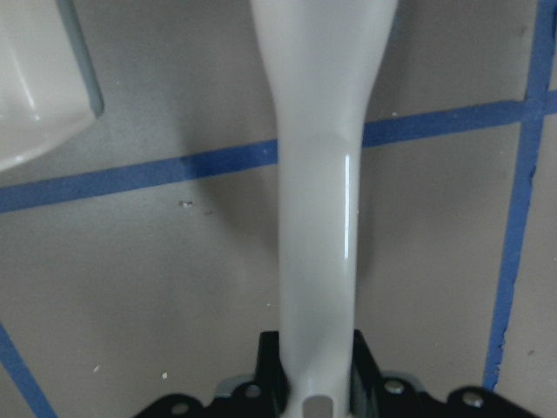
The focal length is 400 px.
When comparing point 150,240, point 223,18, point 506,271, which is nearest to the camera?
point 223,18

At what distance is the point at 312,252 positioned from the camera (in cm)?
11.8

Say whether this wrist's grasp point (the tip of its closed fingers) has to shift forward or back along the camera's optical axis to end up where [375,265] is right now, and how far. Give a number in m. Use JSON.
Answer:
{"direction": "forward", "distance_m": 0.027}

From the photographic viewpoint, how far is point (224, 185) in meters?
0.160

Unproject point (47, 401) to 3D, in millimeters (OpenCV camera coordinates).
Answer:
(-115, 95, 199)

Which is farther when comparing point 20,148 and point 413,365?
point 413,365

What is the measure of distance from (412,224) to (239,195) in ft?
0.256

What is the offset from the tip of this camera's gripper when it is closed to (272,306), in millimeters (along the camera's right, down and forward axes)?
(-15, -13, 30)

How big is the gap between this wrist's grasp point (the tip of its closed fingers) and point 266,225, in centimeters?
5.5

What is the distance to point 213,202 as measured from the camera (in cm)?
16.3

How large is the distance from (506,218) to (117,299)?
0.585 ft

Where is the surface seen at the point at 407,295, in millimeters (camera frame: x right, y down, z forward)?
(63, 42, 198)

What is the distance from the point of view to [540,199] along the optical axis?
0.183 meters

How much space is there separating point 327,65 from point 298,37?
10 mm

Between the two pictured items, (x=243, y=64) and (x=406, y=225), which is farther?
(x=406, y=225)

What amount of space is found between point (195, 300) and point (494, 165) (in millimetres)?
143

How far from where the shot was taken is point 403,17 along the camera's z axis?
0.462 ft

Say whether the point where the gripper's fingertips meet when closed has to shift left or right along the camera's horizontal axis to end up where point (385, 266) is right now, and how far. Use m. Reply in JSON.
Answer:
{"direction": "right", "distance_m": 0.037}

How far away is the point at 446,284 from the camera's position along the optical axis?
0.198 m

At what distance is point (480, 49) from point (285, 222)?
10.1cm

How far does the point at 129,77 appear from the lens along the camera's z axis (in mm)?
138

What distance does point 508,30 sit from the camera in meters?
0.147

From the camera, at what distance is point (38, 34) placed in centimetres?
12.8

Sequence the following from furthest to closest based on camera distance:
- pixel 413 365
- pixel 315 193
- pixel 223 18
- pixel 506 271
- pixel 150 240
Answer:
pixel 413 365, pixel 506 271, pixel 150 240, pixel 223 18, pixel 315 193

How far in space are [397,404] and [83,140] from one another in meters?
0.133

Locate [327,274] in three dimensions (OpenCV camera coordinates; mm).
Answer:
(14, 19, 119)
